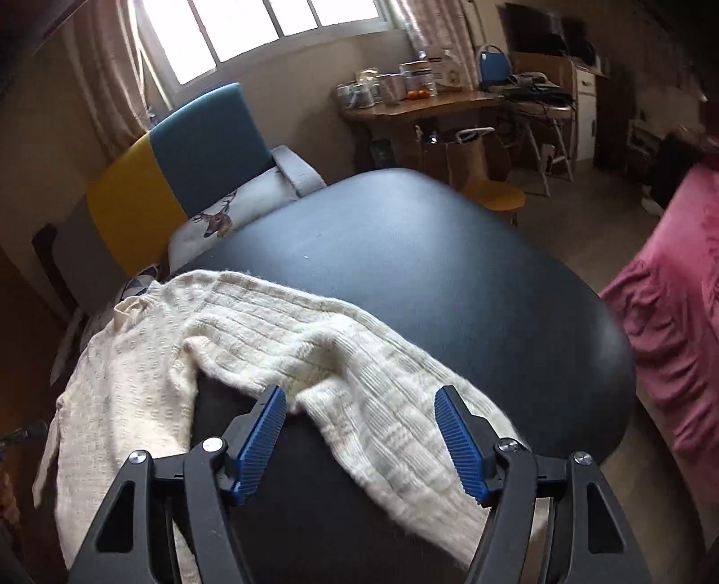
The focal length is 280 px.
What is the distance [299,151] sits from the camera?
1.101m

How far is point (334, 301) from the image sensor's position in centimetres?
27.4

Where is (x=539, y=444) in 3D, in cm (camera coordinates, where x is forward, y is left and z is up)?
(15.2, -13.1, -9.4)

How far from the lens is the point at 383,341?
0.753 ft

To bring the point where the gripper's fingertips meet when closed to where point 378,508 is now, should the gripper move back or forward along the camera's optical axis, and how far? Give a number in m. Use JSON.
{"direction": "forward", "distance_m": 0.026}

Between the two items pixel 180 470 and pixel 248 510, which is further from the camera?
pixel 248 510

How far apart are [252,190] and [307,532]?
846 millimetres

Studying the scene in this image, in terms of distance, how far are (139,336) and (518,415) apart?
49.1 centimetres

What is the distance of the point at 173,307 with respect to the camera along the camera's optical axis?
34.6 cm

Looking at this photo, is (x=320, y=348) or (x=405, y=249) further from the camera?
(x=405, y=249)

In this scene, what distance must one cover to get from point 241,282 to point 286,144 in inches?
41.54

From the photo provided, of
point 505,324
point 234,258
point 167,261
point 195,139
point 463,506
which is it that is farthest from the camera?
point 167,261

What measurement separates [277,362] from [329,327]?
0.056 meters

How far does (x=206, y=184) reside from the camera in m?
0.802

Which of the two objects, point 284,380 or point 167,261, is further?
point 167,261

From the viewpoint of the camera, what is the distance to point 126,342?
0.331 metres

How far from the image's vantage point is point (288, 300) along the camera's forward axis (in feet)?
0.963

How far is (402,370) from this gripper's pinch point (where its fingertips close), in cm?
8.4

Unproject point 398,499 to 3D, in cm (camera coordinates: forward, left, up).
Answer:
(15.3, -2.7, -12.3)

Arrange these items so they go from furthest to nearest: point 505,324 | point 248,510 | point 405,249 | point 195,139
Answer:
point 195,139 > point 405,249 > point 505,324 > point 248,510

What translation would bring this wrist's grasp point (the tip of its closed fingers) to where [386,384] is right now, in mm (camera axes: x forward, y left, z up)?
(68, -19, -15)

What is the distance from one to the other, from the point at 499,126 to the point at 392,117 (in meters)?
0.607

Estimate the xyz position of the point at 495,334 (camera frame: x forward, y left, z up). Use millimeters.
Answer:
(216, -118, -17)

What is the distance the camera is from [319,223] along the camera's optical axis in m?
0.394

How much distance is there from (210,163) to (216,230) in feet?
1.042

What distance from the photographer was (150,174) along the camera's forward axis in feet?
2.280

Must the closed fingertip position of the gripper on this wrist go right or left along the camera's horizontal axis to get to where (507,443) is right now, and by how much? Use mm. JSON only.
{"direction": "right", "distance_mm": 46}
